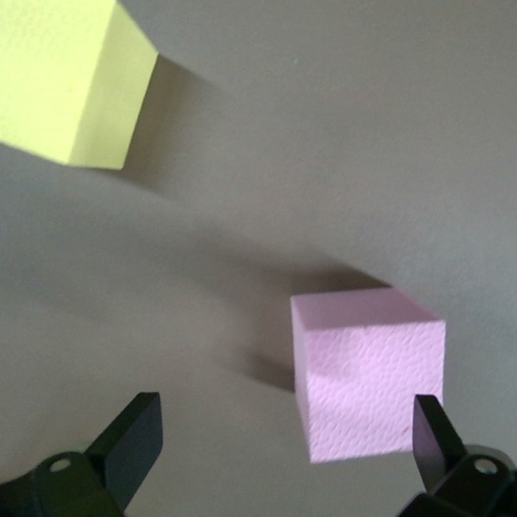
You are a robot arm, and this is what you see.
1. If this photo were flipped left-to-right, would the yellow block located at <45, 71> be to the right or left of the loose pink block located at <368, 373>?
Right.
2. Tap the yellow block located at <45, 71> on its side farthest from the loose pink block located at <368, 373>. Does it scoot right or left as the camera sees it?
Right.
